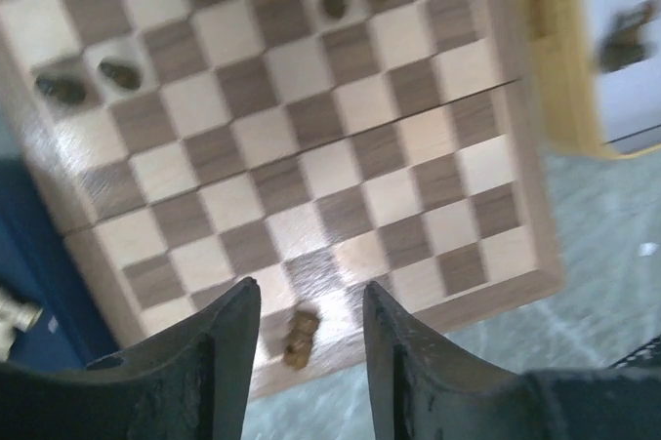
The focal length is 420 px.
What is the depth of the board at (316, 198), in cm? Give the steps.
Actual size ≈ 30.3 cm
Endpoints: (44, 198), (546, 198)
Size in pixels = 546 - 44 = 502 px
Distance from the camera = focal length * actual size / size in pixels = 420 * 30.3 / 502 = 25.4 cm
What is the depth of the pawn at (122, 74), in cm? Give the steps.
Actual size ≈ 2.4 cm
Endpoints: (100, 63), (141, 84)
Size in pixels = sqrt((141 - 100)^2 + (84 - 63)^2) = 46 px
Distance from the camera = focal length * actual size / size in pixels = 420 * 2.4 / 46 = 21.9 cm
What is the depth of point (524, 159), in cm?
26.1
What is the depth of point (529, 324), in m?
0.32
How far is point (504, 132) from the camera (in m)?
0.26
